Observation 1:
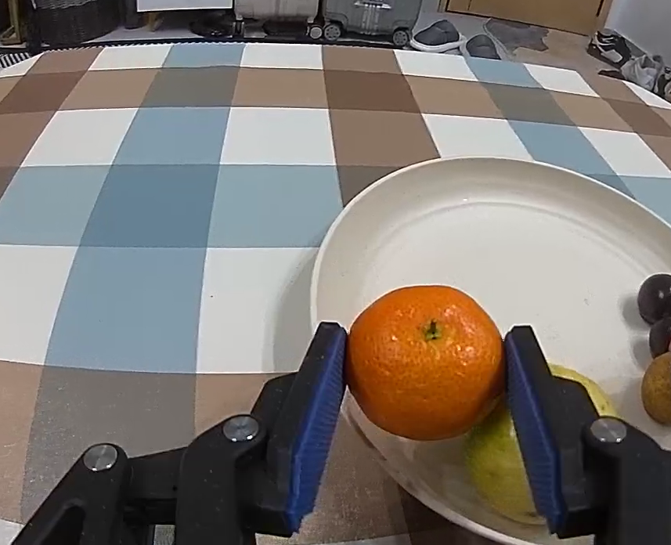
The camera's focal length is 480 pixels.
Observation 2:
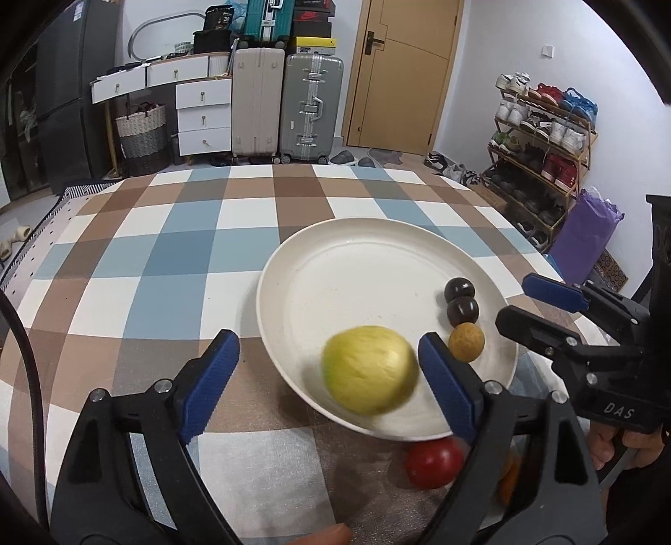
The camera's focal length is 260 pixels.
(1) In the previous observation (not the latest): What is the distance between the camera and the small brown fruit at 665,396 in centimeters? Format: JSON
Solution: {"result_cm": 17.6}
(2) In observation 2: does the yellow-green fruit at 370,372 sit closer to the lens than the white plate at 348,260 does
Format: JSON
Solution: {"result": true}
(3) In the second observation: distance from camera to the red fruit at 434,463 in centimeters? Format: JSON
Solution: {"result_cm": 10.5}
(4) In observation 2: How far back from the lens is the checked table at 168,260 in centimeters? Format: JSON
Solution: {"result_cm": 24.1}
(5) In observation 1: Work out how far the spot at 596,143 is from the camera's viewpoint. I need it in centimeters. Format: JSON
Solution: {"result_cm": 37.8}
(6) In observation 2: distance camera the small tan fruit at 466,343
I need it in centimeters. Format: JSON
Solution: {"result_cm": 17.7}
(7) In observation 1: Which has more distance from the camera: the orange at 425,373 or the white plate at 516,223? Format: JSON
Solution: {"result": "white plate"}
